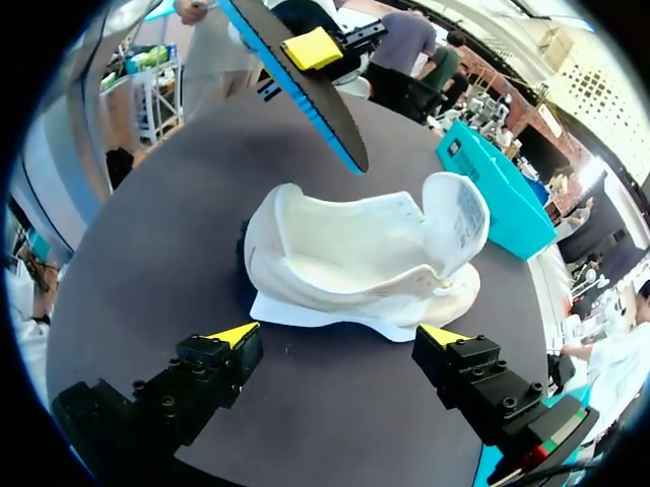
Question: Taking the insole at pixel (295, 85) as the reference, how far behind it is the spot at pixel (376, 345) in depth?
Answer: About 15.0 cm.

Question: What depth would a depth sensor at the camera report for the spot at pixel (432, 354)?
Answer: Roughly 8.4 cm from the viewpoint.

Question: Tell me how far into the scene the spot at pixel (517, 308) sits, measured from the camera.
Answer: Around 33.5 cm.

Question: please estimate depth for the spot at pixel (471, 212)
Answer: It's 12.2 cm away.

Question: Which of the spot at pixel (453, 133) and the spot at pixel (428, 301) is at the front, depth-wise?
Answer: Pretty sure it's the spot at pixel (428, 301).

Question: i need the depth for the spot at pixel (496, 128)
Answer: About 290.8 cm.

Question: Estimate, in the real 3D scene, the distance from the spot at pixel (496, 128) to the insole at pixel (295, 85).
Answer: The distance is about 488.7 cm.

